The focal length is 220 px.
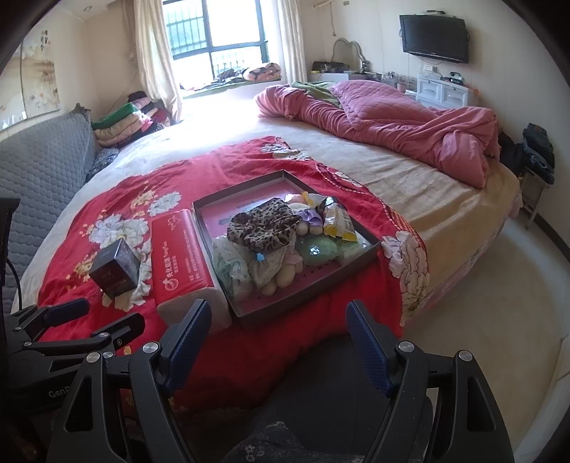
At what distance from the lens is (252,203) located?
1.500ft

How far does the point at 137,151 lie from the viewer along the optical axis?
3.624 ft

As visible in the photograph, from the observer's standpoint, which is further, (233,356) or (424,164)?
(424,164)

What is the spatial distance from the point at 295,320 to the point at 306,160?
1.571 feet

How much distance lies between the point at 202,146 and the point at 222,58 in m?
3.149

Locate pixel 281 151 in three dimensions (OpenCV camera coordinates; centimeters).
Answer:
(0.4, -30.7, 68.5)

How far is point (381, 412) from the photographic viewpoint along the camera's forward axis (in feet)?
0.451

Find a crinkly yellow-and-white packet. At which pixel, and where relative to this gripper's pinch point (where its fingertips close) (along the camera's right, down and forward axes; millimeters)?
(338, 221), offset (78, -67, 165)

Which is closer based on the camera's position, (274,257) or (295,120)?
(274,257)

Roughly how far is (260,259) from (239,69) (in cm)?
377.6

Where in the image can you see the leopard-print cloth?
[263, 228]

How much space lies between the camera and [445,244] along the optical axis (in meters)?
0.346

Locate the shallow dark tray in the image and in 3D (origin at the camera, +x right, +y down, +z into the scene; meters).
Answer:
(359, 258), at (0.109, 0.020, 0.289)

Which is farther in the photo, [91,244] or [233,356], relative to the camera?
[91,244]

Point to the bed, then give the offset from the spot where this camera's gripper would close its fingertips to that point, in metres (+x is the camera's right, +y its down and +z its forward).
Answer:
(445, 199), offset (0.392, -0.142, 0.282)

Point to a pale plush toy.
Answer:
(281, 276)

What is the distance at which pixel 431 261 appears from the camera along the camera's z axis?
0.329m

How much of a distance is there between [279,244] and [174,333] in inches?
6.80

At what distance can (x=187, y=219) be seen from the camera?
0.312m

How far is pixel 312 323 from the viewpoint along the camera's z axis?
10.34 inches

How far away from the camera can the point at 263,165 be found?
1.884ft

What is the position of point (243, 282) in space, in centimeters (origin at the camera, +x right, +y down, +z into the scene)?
(-4.4, 4.6, 25.8)
